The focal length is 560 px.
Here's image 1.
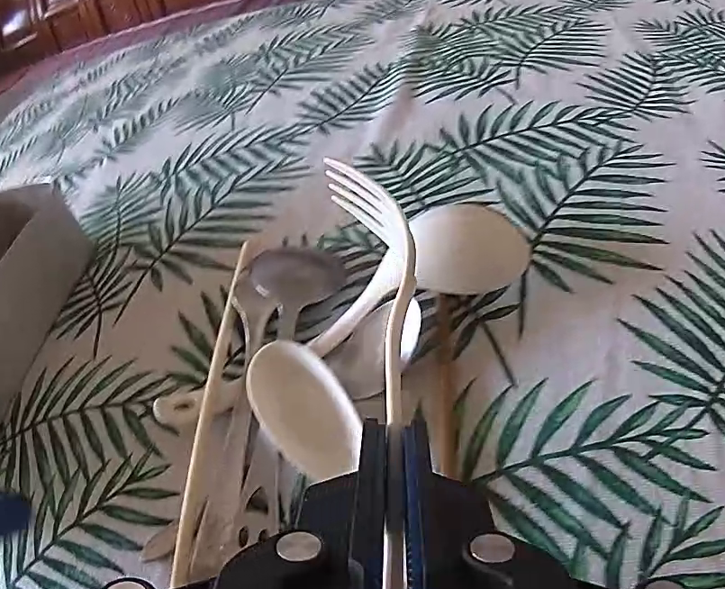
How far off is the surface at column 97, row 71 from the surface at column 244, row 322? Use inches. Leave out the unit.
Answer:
24.1
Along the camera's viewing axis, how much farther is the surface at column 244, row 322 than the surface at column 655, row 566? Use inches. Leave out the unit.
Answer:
3.8
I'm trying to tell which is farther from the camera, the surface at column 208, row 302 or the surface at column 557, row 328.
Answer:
surface at column 208, row 302
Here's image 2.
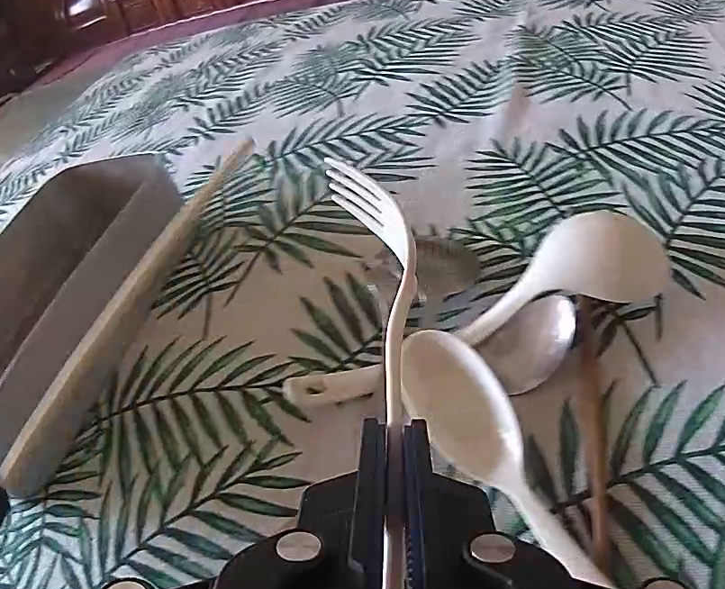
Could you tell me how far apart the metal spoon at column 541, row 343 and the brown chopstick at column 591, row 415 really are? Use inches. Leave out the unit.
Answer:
1.3
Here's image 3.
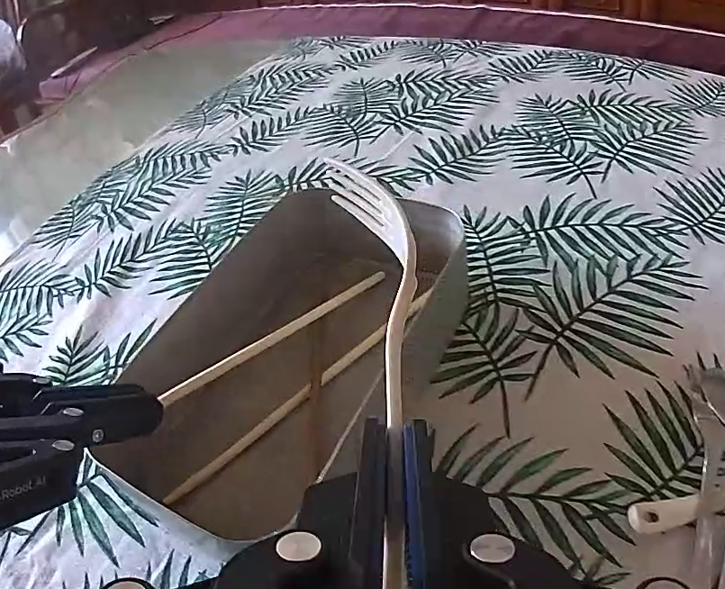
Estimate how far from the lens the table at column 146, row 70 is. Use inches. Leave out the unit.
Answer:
32.8
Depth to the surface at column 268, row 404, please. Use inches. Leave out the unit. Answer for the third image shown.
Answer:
11.4
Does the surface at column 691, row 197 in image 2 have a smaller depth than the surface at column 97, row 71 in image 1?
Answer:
yep
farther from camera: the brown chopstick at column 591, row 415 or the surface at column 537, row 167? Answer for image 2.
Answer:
surface at column 537, row 167
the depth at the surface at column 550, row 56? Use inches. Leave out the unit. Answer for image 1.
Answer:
14.7
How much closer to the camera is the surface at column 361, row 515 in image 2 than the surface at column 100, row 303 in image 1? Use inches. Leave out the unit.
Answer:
7.9
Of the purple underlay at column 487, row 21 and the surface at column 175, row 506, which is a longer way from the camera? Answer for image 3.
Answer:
purple underlay at column 487, row 21
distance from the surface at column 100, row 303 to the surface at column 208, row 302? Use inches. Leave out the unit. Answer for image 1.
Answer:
3.0
